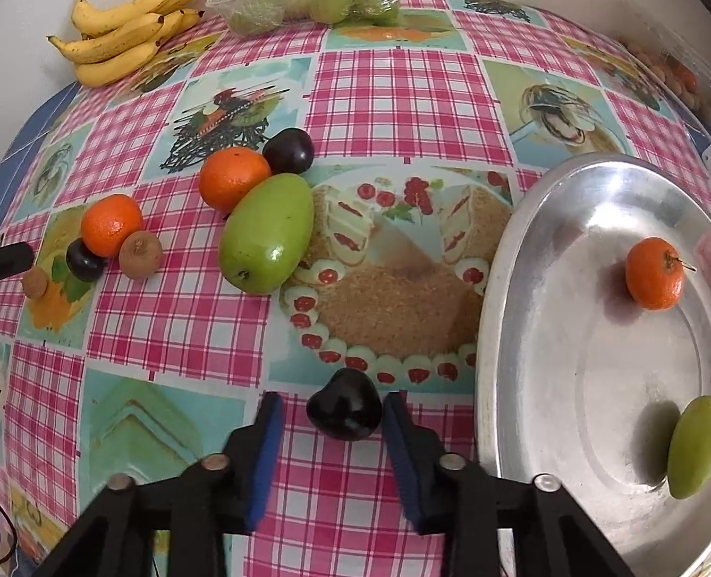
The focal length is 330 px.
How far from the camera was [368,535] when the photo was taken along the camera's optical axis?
103mm

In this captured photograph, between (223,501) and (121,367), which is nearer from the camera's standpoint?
(223,501)

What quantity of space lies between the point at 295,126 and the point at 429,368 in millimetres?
157

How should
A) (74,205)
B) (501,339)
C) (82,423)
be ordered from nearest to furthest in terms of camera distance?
1. (501,339)
2. (82,423)
3. (74,205)

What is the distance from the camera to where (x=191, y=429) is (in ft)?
0.408

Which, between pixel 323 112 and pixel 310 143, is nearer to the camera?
pixel 310 143

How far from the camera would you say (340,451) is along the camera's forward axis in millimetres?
118

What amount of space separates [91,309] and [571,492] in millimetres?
278

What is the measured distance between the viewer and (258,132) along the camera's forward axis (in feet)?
0.600

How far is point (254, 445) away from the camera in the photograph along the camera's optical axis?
0.080m

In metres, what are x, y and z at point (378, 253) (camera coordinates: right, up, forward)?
(0.010, 0.016, 0.146)

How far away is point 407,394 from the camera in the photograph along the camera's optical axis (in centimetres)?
12.4

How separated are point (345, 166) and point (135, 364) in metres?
0.152

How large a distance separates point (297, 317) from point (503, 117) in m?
0.174

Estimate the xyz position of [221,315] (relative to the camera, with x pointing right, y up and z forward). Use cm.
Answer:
(-6.3, -1.2, 14.3)

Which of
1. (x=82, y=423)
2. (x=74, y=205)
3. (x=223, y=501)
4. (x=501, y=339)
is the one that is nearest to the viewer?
(x=223, y=501)

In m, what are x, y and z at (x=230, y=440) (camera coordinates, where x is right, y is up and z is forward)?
(-0.036, -0.043, 0.081)

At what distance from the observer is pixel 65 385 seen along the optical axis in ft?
0.450

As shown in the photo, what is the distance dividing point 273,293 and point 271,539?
0.111m

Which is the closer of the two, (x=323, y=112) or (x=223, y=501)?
(x=223, y=501)

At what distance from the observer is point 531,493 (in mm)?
63

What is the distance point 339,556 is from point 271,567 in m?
0.032

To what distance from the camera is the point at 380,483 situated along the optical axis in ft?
0.367
